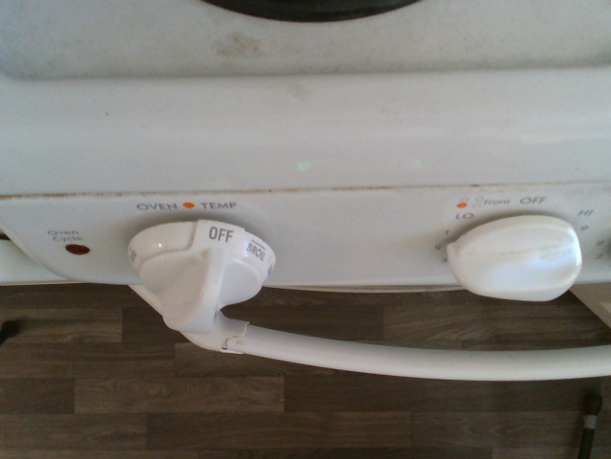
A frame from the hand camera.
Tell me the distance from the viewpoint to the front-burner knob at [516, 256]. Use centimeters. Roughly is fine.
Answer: 23 centimeters
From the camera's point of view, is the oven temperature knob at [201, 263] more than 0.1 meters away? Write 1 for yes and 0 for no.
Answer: 1
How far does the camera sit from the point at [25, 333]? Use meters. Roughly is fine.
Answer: 1.17 meters
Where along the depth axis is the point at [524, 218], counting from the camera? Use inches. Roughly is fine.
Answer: 9 inches
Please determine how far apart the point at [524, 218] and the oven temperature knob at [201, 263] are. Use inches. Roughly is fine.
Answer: 5 inches
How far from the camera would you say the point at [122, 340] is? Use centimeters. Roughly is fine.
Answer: 117 centimeters
